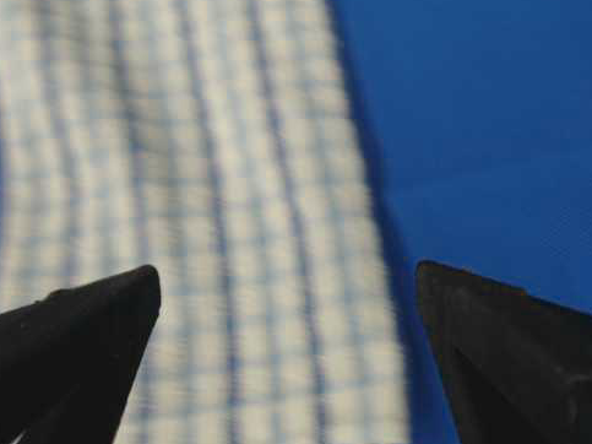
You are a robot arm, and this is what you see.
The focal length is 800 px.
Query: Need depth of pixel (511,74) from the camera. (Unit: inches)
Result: The camera is 10.4 inches from pixel (511,74).
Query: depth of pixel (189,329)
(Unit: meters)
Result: Around 0.249 meters.
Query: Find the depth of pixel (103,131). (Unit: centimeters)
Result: 27.6 centimeters, roughly.
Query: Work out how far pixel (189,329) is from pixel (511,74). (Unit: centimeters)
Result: 13.4 centimeters
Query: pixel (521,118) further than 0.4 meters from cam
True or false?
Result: False
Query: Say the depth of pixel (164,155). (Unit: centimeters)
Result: It's roughly 27.0 centimeters from the lens.
